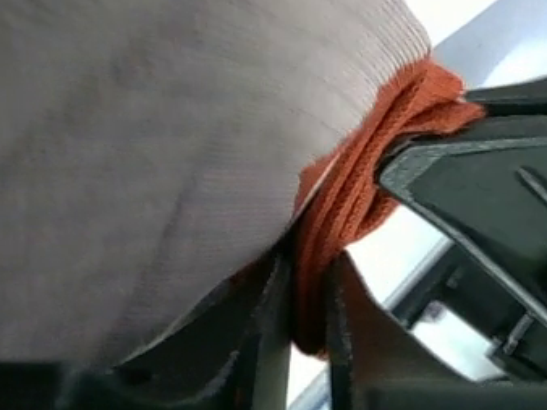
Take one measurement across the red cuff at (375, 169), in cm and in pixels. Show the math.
True size ≈ 6.0 cm
Endpoints: (296, 285), (444, 69)
Apparent size = √((444 − 296)² + (285 − 69)²) = 262 px
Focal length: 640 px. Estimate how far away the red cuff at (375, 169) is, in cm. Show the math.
Depth = focal length × true size ÷ apparent size = 640 × 6.0 ÷ 262 = 14.7 cm
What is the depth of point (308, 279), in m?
0.143
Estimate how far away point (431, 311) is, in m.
0.501
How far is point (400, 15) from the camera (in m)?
0.130
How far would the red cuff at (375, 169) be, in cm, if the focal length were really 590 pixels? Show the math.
Depth = focal length × true size ÷ apparent size = 590 × 6.0 ÷ 262 = 13.5 cm
